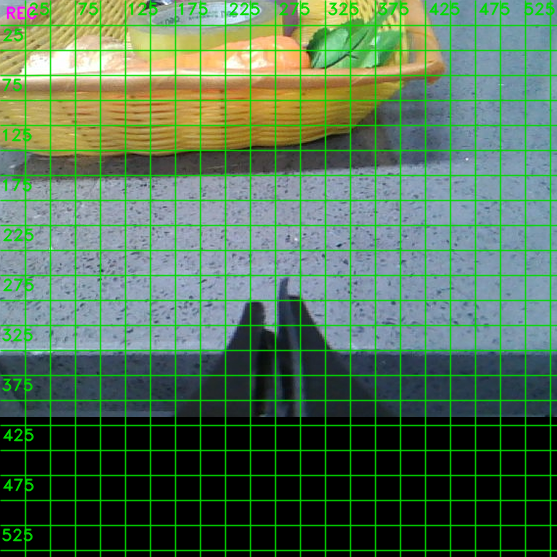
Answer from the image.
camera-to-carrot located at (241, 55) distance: 25.4cm
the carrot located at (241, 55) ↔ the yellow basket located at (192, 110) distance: 3.9cm
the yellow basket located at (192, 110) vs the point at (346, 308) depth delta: 6.5cm
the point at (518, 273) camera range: 19.8cm
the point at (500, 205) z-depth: 23.5cm
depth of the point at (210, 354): 17.6cm
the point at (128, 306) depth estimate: 19.5cm
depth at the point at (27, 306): 19.8cm
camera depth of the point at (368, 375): 17.7cm
